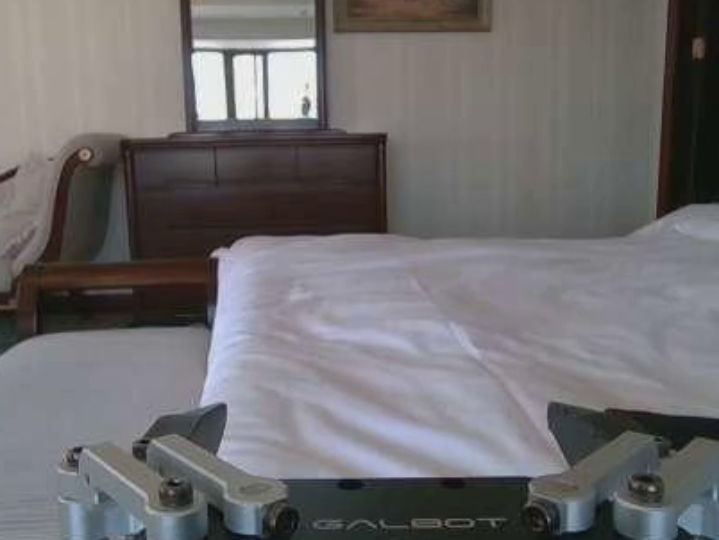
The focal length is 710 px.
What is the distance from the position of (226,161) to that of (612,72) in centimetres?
210.6

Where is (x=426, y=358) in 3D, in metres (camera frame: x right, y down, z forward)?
(0.076, 0.100, 0.805)

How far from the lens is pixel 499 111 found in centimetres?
369.3

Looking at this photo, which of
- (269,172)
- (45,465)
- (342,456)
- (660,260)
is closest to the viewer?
(342,456)

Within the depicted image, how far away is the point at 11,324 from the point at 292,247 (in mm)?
2334

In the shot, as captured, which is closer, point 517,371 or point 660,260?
point 517,371

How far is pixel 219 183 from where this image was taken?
310.9cm

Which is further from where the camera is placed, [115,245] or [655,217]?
[655,217]

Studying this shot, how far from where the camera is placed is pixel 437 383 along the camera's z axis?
72.2 centimetres

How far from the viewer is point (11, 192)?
3.279 metres

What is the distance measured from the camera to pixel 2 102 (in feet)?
11.198

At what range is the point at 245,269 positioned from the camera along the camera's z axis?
56.61 inches

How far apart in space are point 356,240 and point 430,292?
505mm

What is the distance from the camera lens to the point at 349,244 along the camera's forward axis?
154.1 cm

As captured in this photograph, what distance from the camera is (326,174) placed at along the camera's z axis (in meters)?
3.157

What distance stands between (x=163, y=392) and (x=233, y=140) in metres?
2.059

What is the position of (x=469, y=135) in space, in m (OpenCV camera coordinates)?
(0.576, -0.710, 3.696)

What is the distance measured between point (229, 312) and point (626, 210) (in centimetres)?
321.8

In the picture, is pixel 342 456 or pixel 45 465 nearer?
pixel 342 456

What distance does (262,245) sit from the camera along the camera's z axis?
162.3cm

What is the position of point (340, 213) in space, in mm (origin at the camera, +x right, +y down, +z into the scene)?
(-86, -256, 3192)

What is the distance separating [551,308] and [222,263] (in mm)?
853

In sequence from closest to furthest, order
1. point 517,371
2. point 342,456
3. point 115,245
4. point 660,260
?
point 342,456 → point 517,371 → point 660,260 → point 115,245
